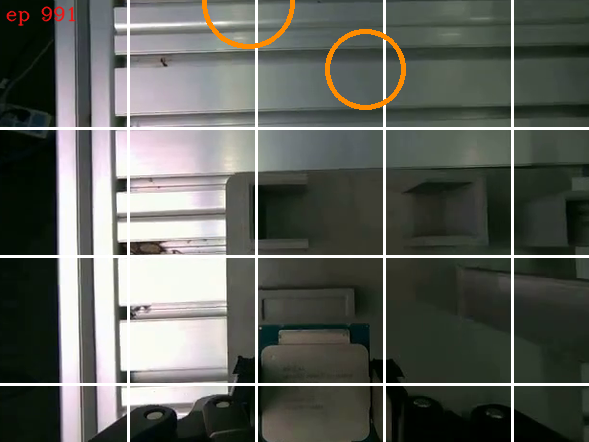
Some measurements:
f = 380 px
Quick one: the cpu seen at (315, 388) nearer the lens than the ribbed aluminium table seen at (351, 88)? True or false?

True

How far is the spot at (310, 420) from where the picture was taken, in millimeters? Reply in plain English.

Close to 140 millimetres.

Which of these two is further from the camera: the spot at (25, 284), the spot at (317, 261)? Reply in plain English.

The spot at (25, 284) sits farther back.

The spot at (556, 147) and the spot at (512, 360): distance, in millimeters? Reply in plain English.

140 millimetres or so.

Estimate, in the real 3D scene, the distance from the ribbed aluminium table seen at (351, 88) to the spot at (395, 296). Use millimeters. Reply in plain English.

About 134 millimetres, straight-line.

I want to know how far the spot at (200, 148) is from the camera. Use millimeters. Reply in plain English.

About 240 millimetres.

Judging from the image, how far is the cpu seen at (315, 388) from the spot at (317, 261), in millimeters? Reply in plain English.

About 98 millimetres, straight-line.

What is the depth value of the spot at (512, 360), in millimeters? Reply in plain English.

232 millimetres, roughly.

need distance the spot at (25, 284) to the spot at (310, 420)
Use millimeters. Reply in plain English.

Around 1155 millimetres, point to point.

